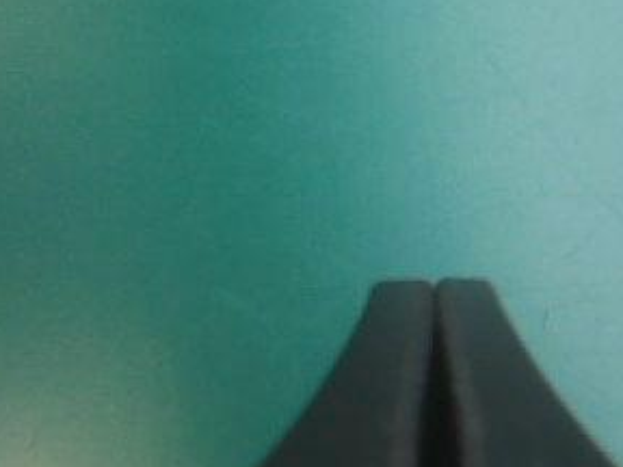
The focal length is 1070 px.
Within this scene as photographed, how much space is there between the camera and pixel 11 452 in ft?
1.176

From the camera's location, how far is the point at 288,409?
348 mm

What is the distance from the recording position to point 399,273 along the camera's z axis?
13.73 inches

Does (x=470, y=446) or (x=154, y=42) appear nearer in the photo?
(x=470, y=446)

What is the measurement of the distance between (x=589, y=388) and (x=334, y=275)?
0.087m

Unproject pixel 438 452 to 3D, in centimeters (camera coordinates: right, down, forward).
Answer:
(1.2, 2.0, 10.3)

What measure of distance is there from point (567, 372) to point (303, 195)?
10.1 centimetres

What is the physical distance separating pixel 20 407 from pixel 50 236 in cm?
5.3

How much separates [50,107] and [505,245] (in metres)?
0.160

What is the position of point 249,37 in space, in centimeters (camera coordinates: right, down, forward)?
(-2.2, -6.7, 36.8)

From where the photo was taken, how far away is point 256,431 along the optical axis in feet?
1.142

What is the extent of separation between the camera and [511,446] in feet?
0.276

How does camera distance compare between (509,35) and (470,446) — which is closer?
(470,446)

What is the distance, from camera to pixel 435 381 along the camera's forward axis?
0.098 metres

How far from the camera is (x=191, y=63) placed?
369 millimetres

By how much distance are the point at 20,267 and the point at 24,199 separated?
2.2 cm

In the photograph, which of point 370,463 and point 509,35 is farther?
point 509,35

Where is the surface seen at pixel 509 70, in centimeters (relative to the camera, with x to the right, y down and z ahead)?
(6.6, -5.4, 35.3)

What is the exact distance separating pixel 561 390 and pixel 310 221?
0.314ft

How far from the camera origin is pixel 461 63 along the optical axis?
1.166 feet

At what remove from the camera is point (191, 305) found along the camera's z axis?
0.357 meters
